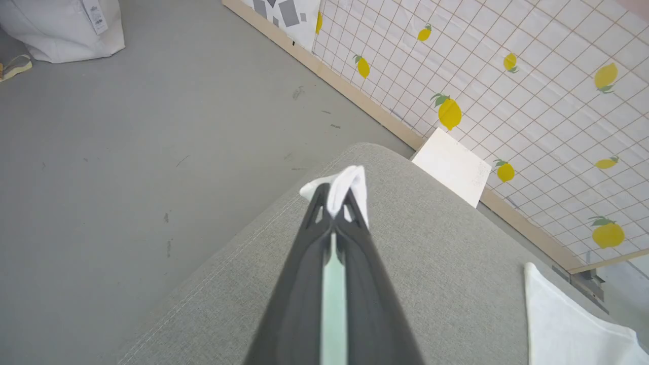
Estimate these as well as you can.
What distance separates the grey floor @ (152, 127) from the camera? Roughly is fine.
80cm.

I want to know how far the white bag @ (61, 30) is from the camera. Roughly is fine.
77cm.

Tell me which of the spot at (159, 230) and the spot at (581, 235) is more distant from the lens.
The spot at (581, 235).

Is it the case that the spot at (468, 54) is closer to the camera than the spot at (498, 299)?
No.

